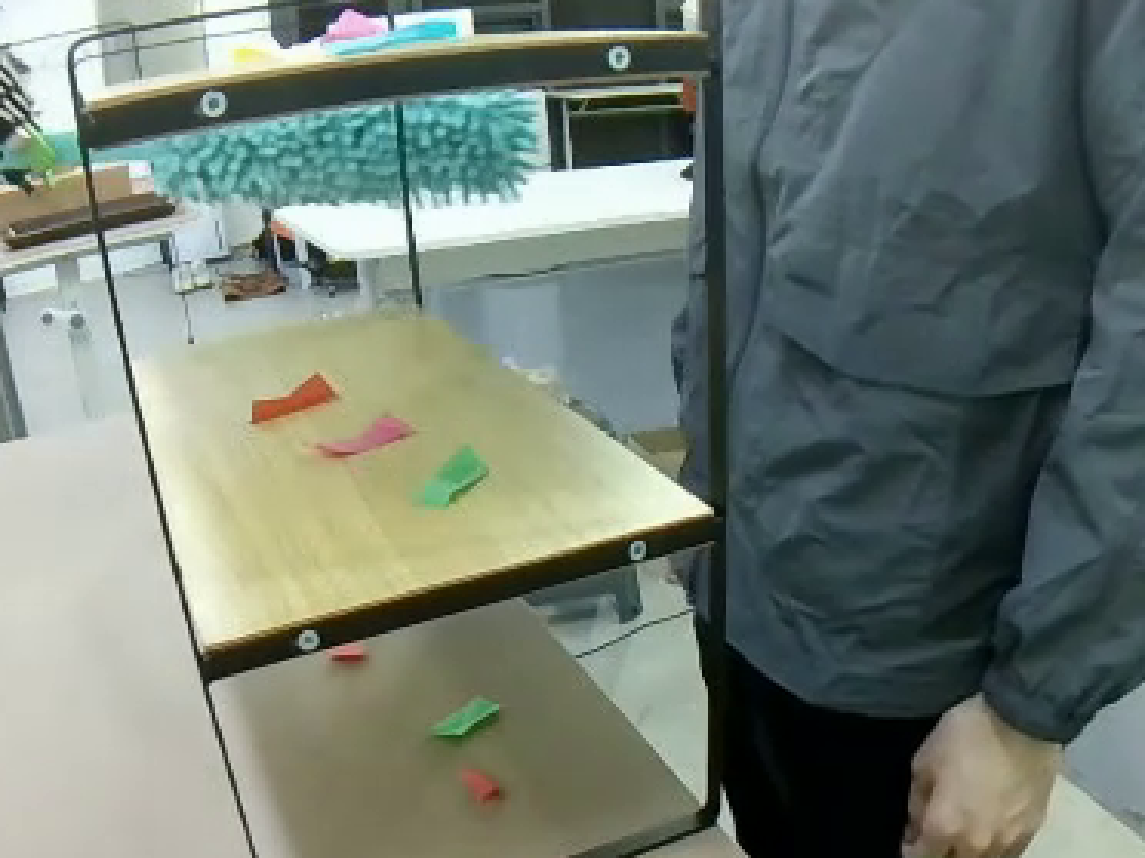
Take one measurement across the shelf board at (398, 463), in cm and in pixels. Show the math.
True size ≈ 20.0 cm
Edge pixels: (168, 521), (580, 418)
Apparent size = √((580 - 168)² + (521 - 418)²) = 425 px
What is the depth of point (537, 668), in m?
0.641
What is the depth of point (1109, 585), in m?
0.457
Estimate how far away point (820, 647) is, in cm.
62.1
